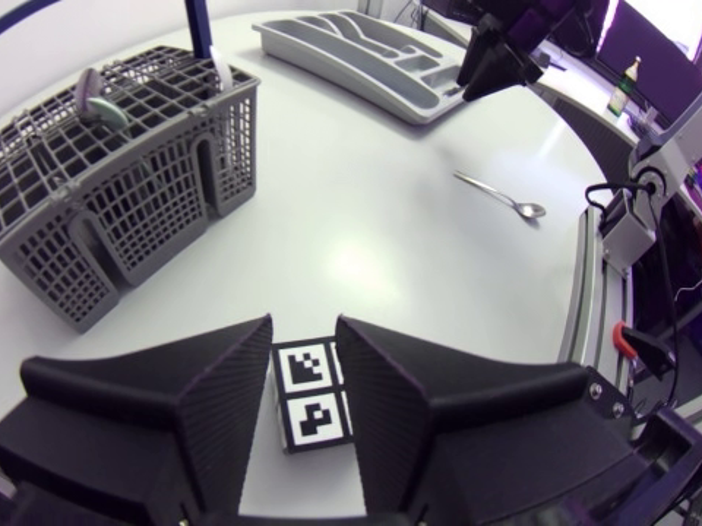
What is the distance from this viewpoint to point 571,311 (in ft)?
0.98

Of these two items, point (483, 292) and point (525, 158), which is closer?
point (483, 292)

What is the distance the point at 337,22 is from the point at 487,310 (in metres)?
0.63

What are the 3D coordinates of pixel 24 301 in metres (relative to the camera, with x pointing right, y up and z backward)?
(-0.282, -0.043, -0.183)

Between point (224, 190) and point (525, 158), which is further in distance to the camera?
point (525, 158)

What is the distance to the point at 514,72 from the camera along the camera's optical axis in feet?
0.93

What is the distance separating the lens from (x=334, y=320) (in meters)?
0.25

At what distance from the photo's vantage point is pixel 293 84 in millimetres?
442

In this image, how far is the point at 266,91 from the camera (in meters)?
0.42

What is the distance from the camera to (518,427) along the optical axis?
0.138ft

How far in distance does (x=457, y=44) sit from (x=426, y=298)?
1.10m

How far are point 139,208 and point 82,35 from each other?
58.5 cm

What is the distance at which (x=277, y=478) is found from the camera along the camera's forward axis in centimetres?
17.8

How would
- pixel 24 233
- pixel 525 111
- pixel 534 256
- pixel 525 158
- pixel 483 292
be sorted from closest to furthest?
pixel 24 233
pixel 483 292
pixel 534 256
pixel 525 158
pixel 525 111

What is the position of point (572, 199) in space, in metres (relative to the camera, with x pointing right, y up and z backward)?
(0.352, 0.090, -0.430)

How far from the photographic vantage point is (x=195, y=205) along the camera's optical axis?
0.23 m

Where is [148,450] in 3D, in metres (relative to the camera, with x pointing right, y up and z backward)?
(-0.026, -0.026, -0.033)

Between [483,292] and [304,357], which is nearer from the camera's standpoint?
[304,357]

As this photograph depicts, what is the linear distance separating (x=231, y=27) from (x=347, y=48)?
0.33 meters

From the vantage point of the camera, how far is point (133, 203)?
0.591ft

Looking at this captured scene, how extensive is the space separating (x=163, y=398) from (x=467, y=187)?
0.39 meters

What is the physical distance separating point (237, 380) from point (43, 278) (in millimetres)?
170

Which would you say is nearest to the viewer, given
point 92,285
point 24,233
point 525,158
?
point 24,233
